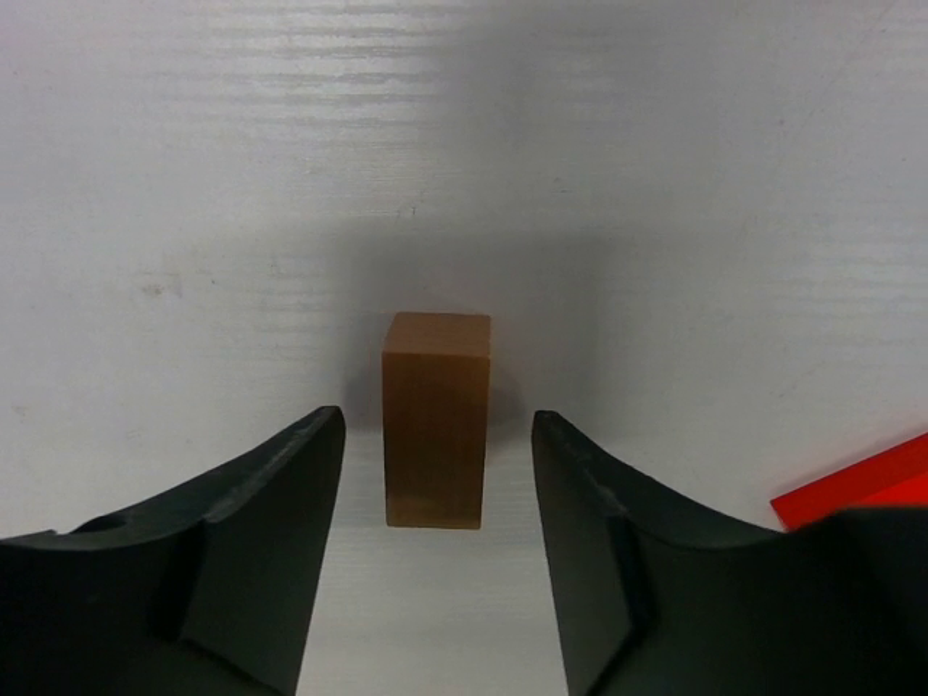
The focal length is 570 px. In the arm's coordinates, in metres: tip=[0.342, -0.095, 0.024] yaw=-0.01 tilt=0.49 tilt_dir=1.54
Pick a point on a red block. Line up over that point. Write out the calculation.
Red block: at (891, 477)
Spot straight below the gripper: (437, 421)
Gap right in the picture ≈ 0.123 m
Gap up in the picture ≈ -0.015 m
Picture right, in the arm's axes = (cos(yaw), sin(yaw)) = (cos(-0.01), sin(-0.01)) = (1.000, -0.010)
Picture up, in the arm's axes = (-sin(yaw), cos(yaw)) = (0.010, 1.000)
Move = gap right × picture right + gap up × picture up = 0.123 × (1.000, -0.010) + (-0.015) × (0.010, 1.000) = (0.123, -0.016) m
Target = tip + move = (0.342, -0.095) + (0.123, -0.016) = (0.465, -0.111) m
Distance to move = √(0.123² + (-0.016)²) = 0.124 m
Lined up to begin with (within 0.02 m)? 0.124 ≥ 0.02, so no
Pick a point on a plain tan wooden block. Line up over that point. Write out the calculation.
Plain tan wooden block: at (437, 354)
Spot straight below the gripper: (437, 421)
Gap right in the picture ≈ 0.001 m
Gap up in the picture ≈ 0.026 m
Picture right, in the arm's axes = (cos(yaw), sin(yaw)) = (cos(-0.01), sin(-0.01)) = (1.000, -0.010)
Picture up, in the arm's axes = (-sin(yaw), cos(yaw)) = (0.010, 1.000)
Move = gap right × picture right + gap up × picture up = 0.001 × (1.000, -0.010) + 0.026 × (0.010, 1.000) = (0.001, 0.026) m
Target = tip + move = (0.342, -0.095) + (0.001, 0.026) = (0.343, -0.069) m
Distance to move = √(0.001² + 0.026²) = 0.026 m
Lined up to begin with (within 0.02 m)? 0.026 ≥ 0.02, so no
